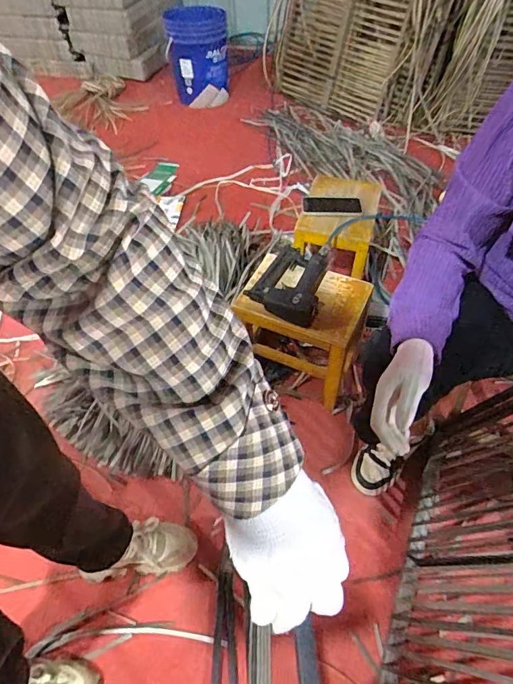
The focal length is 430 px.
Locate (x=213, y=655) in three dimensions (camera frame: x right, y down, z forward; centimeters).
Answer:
(-7.8, 57.4, 80.5)

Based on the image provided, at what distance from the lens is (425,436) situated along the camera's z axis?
3.124ft

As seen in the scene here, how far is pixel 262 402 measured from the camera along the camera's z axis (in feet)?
0.922

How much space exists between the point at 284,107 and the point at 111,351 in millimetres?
2141

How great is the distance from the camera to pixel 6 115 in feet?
0.595

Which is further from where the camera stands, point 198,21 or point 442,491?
point 198,21

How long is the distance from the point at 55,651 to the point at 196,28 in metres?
2.263

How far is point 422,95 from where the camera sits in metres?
1.923

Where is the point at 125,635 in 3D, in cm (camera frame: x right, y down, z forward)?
(-24.6, 55.2, 82.9)

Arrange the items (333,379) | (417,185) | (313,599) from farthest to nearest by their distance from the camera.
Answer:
1. (417,185)
2. (333,379)
3. (313,599)

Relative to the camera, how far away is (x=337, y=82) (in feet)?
6.702

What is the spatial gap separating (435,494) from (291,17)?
2.240 meters

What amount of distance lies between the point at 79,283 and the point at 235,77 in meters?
2.513

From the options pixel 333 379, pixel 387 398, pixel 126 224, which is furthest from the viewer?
pixel 333 379

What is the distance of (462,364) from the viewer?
31.02 inches

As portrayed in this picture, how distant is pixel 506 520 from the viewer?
0.821 meters

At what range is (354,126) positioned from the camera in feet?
6.370

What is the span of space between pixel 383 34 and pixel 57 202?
215.6cm

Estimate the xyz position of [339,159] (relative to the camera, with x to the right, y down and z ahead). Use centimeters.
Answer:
(33.7, -73.9, 174.0)

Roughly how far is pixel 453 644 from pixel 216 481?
29.64 inches

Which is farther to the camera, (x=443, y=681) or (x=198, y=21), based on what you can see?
(x=198, y=21)

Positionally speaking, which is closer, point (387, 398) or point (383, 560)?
point (387, 398)

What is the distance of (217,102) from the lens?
85.48 inches
